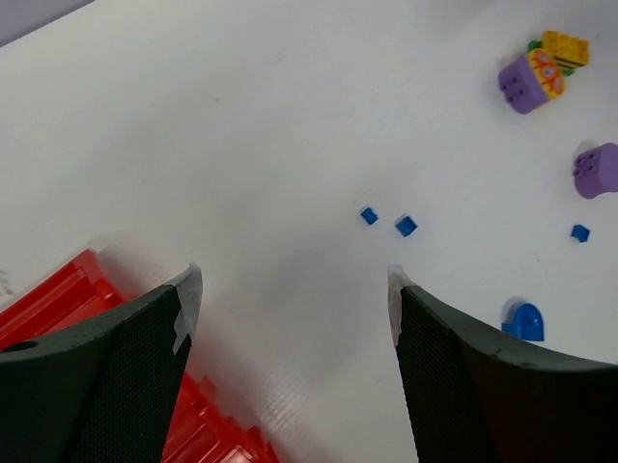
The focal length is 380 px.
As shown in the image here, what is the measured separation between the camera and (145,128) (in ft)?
1.15

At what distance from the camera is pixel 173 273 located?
1.099 ft

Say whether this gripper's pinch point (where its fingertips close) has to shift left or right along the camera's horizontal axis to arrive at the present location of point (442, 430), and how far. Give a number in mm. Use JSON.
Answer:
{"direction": "right", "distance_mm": 38}

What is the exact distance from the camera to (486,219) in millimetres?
423

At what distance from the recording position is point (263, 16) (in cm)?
40.1

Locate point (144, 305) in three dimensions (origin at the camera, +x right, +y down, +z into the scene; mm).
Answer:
(-46, 20, 105)

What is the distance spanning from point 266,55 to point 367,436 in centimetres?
39.2

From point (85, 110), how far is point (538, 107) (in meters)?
0.49

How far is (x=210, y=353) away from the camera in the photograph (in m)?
0.33

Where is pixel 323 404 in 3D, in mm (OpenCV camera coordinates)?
(14, 157, 346)

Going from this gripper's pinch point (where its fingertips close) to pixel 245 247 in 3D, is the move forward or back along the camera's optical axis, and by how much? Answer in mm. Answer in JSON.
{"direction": "forward", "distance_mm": 205}

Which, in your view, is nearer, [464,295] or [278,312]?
[278,312]

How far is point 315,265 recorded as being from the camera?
1.204ft

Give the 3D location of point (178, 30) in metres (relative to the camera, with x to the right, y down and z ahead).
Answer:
(-0.130, -0.205, 0.376)

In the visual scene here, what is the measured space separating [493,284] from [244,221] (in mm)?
277

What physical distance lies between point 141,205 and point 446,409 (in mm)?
317

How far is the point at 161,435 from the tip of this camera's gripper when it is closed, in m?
0.07

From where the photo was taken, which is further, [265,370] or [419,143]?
[419,143]

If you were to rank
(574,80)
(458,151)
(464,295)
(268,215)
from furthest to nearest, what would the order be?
(574,80) > (458,151) > (464,295) > (268,215)

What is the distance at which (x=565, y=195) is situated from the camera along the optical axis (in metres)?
0.46

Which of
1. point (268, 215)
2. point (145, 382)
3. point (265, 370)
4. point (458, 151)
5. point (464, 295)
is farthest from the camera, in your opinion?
point (458, 151)

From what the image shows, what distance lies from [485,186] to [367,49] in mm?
206

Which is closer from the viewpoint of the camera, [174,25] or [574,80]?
[174,25]

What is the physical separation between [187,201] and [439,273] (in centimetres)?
26.5

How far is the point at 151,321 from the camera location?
0.10 m

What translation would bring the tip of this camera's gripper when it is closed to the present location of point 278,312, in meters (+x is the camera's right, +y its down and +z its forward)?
(-0.021, 0.055, 0.202)

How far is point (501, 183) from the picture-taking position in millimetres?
437
